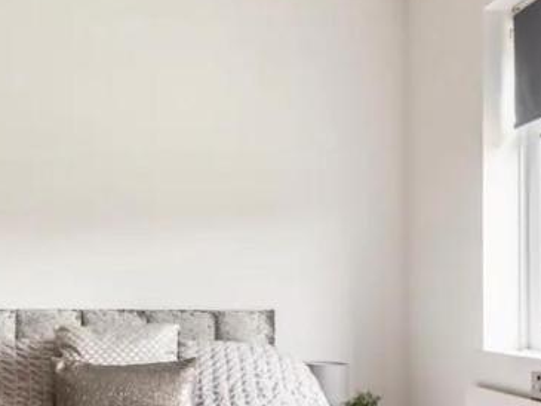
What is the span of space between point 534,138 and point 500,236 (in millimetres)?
353

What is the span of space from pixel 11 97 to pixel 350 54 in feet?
4.96

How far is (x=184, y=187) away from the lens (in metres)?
2.96

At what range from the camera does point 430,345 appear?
2885 millimetres

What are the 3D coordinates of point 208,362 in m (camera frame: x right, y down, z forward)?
(-0.23, 0.57, 2.30)

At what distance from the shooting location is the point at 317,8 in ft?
10.5

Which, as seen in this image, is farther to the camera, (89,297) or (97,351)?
(89,297)

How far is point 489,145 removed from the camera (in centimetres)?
264

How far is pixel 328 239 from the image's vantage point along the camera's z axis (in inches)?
121

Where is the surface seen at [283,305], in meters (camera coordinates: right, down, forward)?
(0.04, 0.47, 2.97)

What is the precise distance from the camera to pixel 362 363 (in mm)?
3013

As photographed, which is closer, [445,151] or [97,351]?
[97,351]

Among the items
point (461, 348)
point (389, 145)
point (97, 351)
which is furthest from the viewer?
point (389, 145)

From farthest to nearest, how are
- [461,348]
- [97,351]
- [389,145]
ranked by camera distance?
[389,145], [461,348], [97,351]

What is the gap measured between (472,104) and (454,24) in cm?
36

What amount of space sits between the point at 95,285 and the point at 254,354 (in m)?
0.82

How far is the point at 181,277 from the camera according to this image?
288 centimetres

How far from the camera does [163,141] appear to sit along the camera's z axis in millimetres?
2970

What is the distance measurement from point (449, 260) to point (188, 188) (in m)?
1.10

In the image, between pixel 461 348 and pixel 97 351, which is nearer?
pixel 97 351

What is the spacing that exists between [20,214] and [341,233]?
4.70 feet

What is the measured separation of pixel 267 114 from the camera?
10.1 ft

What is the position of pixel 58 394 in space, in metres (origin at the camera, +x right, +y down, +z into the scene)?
(-0.69, 0.63, 2.01)
